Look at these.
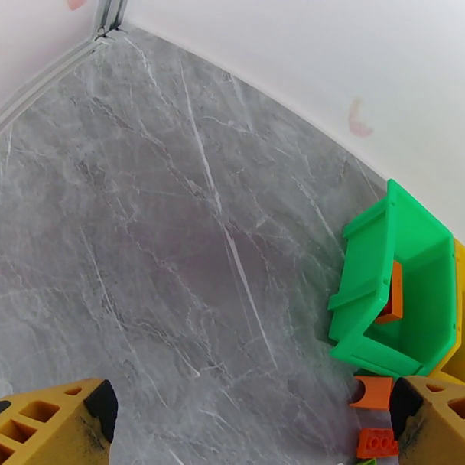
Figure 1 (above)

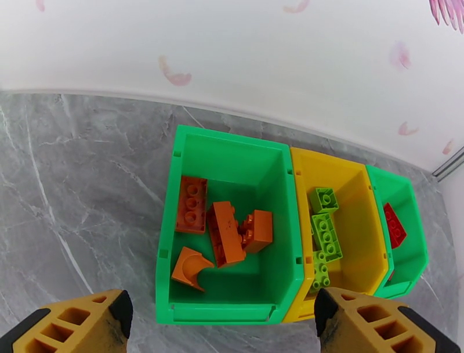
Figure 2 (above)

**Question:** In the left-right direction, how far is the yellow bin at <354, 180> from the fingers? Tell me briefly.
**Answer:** 171 mm to the right or so.

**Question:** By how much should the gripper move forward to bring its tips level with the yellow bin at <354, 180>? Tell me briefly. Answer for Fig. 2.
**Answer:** 198 mm.

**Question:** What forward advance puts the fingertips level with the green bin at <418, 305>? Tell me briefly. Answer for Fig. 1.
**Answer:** Roughly 198 mm ahead of the tips.

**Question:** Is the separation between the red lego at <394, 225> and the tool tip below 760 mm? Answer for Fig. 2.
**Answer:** Yes

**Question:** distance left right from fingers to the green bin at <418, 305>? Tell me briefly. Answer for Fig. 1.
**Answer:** Something like 186 mm to the right.

